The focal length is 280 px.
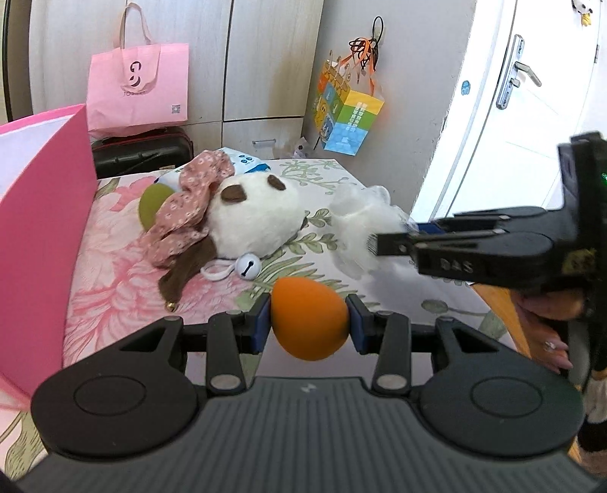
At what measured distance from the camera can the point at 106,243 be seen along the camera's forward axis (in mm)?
221

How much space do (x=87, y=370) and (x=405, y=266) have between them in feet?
0.88

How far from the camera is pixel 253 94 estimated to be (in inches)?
36.82

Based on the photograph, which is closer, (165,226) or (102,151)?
(165,226)

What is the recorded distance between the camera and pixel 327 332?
126 millimetres

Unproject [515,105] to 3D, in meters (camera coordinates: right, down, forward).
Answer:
(0.583, -0.357, 0.563)

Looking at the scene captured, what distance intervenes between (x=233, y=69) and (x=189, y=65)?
0.15m

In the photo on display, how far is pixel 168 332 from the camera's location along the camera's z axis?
0.268 ft

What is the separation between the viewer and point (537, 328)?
0.13m

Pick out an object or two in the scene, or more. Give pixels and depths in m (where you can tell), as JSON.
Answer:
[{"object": "orange egg-shaped sponge", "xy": [309, 324], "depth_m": 0.127}, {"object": "pink floral cloth", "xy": [186, 212], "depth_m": 0.193}, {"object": "white door", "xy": [530, 114], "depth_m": 0.604}, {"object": "large pink box", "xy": [42, 235]}, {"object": "green ball", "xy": [154, 203]}, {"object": "small white bell", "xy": [249, 267], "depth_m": 0.217}]

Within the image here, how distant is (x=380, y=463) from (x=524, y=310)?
16.9 centimetres

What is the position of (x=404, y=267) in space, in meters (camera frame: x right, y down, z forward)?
(0.098, 0.034, 0.266)

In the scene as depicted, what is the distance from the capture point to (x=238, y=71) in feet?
2.78

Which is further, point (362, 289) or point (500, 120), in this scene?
point (500, 120)

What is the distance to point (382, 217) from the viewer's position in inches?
8.91

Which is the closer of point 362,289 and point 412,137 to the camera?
point 362,289

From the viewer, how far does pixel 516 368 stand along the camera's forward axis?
0.05 metres

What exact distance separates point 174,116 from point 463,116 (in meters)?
0.75
